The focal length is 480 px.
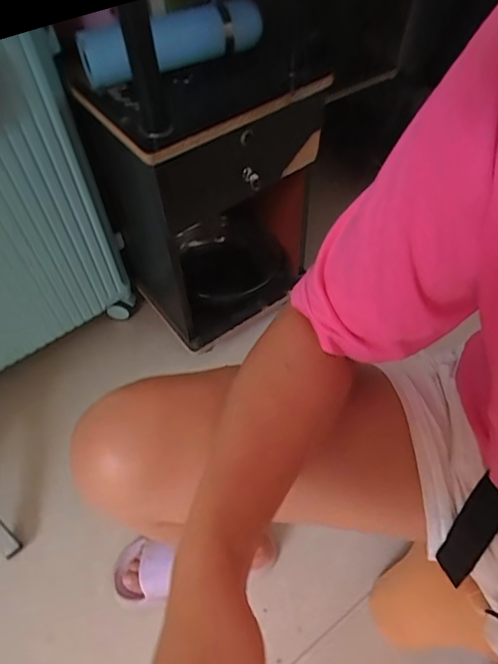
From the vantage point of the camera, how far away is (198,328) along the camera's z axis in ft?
2.97

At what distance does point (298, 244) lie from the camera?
3.088ft

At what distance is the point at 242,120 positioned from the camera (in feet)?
2.02

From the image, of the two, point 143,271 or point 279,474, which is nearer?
point 279,474

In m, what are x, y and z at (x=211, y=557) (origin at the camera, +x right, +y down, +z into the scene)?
(-0.020, 0.117, 0.251)

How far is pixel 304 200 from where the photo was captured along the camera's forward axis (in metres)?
0.87

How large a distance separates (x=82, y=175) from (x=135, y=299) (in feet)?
1.01

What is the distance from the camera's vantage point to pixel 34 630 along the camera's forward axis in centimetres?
70.4

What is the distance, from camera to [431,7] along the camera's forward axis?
1.10 metres

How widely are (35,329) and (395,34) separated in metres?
0.94

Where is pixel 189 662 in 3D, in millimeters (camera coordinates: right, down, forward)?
(-27, 149, 219)

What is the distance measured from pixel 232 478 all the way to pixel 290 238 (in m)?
0.67

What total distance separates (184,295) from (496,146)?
2.147ft

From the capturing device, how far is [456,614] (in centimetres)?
59.0

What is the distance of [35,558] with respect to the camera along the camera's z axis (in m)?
0.76

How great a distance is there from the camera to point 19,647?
688 mm

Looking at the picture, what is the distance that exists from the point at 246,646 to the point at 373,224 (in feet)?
0.79

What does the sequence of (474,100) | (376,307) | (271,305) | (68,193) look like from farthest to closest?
(271,305)
(68,193)
(376,307)
(474,100)

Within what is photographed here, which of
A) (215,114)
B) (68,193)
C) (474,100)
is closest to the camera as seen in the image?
(474,100)

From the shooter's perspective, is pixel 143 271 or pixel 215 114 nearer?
pixel 215 114

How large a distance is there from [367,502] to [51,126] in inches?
23.25

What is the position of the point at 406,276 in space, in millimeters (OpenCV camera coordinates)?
(96, -34, 294)
